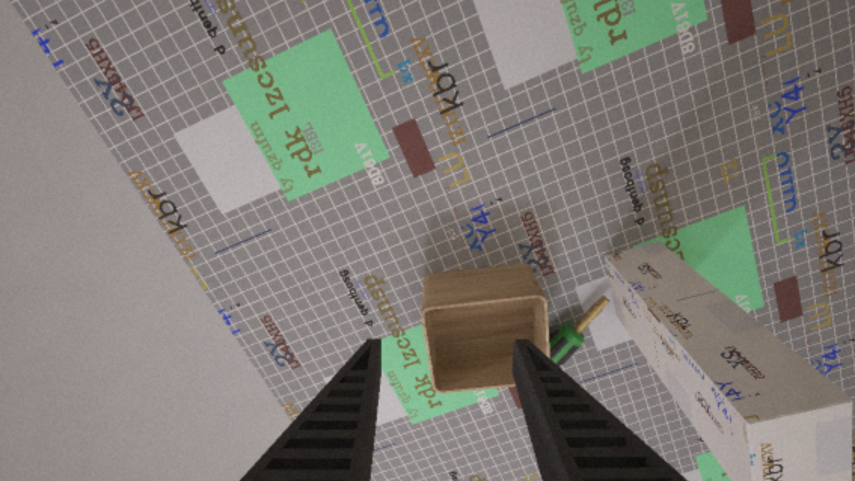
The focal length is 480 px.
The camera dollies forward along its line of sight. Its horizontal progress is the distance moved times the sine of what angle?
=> about 20 degrees
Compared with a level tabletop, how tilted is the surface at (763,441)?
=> about 0 degrees
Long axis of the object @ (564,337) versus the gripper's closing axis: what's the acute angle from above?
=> about 56 degrees
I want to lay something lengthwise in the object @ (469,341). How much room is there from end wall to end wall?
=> about 4 in
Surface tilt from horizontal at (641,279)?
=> about 90 degrees
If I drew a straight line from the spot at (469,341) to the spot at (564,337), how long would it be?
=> about 4 in
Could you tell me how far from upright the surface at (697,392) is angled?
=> about 0 degrees
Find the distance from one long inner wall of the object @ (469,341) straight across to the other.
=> about 3 in
